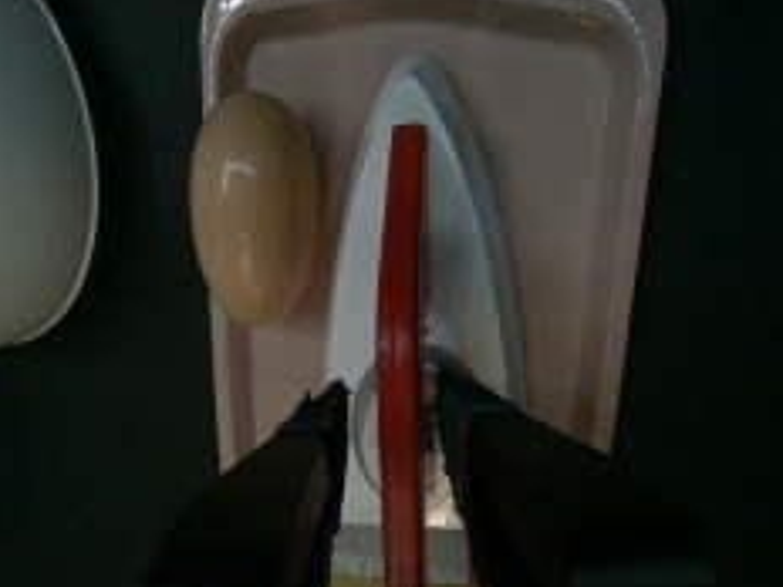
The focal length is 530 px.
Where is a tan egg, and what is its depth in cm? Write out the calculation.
Location: (254, 207)
Endpoints: (190, 209), (322, 209)
Size in the image = 322 − 190 = 132 px
Physical size ≈ 4.2 cm
Depth = focal length × physical size / size in the image = 530 × 4.2 / 132 = 16.9 cm
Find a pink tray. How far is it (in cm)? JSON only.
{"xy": [575, 113], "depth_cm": 17.3}
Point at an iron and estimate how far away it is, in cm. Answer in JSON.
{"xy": [406, 315], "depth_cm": 12.3}
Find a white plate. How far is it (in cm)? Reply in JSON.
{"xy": [1, 146], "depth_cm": 17.2}
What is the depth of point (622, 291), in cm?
17.6
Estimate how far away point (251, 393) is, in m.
0.22
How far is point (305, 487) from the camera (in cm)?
9.0
